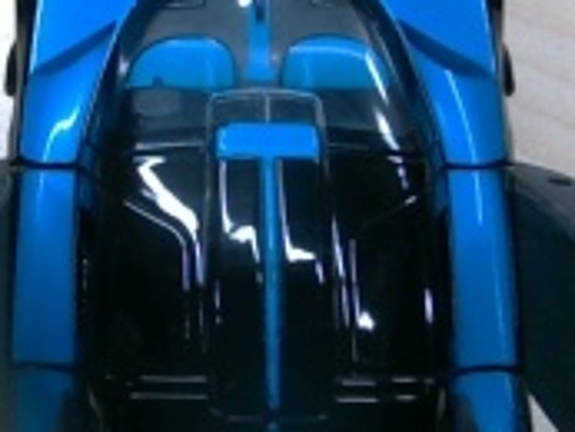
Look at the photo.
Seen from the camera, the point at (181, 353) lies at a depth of 7.6 centimeters.
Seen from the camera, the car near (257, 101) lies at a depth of 8.0 centimeters.
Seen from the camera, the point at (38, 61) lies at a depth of 8.0 centimeters.
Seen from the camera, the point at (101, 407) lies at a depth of 7.6 centimeters.
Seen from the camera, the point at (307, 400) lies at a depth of 7.6 centimeters.
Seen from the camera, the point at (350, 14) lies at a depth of 8.5 centimeters.
